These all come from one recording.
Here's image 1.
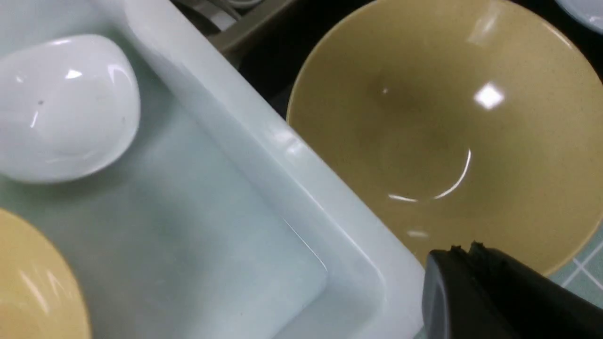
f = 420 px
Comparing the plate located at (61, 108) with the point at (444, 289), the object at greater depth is the plate located at (61, 108).
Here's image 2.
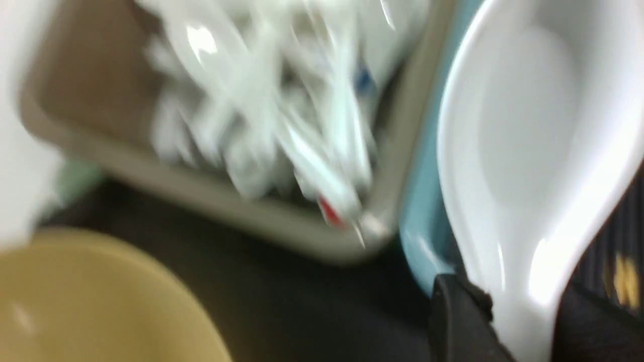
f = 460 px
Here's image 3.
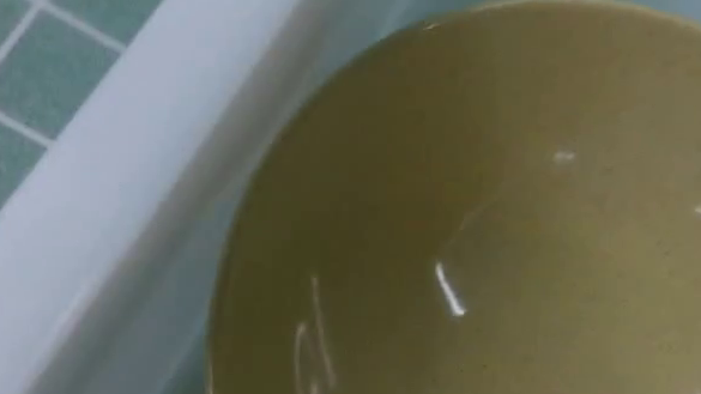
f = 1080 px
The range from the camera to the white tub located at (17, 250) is 19.0 centimeters.
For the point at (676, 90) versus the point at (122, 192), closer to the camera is the point at (122, 192).
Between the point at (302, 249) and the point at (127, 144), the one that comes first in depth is the point at (127, 144).
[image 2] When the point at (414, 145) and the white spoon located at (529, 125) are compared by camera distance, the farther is the point at (414, 145).
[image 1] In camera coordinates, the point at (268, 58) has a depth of 39.8 centimeters.
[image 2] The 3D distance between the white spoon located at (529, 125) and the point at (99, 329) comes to 28.5 centimeters.
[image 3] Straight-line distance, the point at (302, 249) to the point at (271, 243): 1.3 centimeters.
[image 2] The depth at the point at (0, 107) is 29.3 centimeters.
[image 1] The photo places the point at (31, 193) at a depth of 37.4 centimeters.
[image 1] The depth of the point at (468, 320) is 8.2 centimeters.
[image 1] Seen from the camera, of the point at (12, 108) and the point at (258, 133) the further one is the point at (12, 108).
